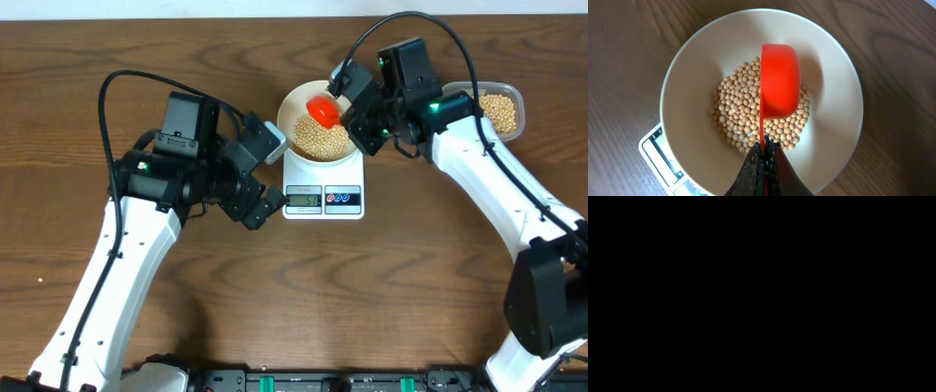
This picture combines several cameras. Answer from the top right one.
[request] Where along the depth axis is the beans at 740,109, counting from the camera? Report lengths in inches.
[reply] 7.8 in.
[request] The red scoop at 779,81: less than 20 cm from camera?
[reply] Yes.
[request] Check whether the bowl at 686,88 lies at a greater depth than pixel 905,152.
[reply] No.
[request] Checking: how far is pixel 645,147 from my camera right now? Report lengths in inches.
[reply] 8.8 in.
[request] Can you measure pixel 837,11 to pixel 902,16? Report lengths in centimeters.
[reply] 10.1 cm.
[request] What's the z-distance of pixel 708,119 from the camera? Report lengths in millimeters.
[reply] 197 mm.
